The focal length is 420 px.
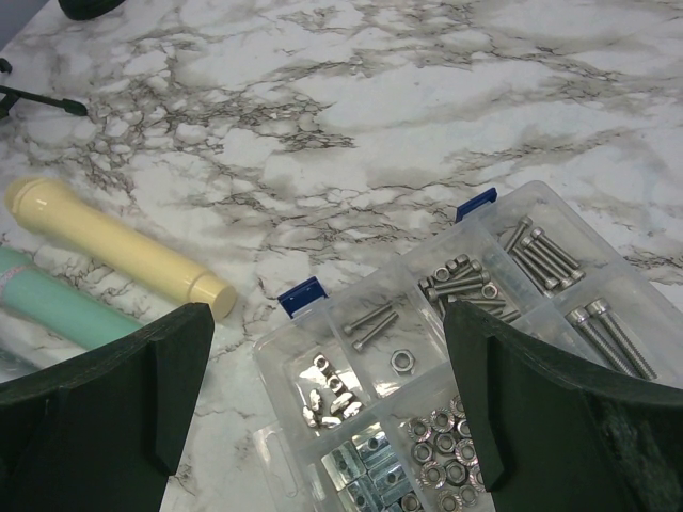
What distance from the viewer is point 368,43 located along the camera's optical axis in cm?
40.0

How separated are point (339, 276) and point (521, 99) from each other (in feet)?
0.66

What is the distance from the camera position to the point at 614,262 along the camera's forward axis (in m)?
0.24

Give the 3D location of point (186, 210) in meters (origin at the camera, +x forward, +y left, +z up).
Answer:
(0.352, 0.133, 0.040)

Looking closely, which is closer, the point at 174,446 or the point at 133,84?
the point at 174,446

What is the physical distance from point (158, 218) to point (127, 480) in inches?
11.75

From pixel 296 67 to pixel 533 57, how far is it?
0.21 m

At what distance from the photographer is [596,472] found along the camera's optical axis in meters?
0.06

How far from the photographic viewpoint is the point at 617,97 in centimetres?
30.8

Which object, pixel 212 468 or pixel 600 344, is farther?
pixel 212 468

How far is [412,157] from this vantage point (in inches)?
12.80

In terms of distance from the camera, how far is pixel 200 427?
0.27 metres

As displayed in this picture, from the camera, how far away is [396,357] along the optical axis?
25.3 cm

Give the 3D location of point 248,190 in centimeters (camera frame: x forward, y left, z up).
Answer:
(34.7, 8.0, 5.6)

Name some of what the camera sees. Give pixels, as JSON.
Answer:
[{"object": "clear parts box", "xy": [540, 195]}]

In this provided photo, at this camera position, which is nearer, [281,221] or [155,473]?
[155,473]

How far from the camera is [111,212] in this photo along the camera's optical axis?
371 mm

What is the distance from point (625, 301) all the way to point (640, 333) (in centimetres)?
1.9
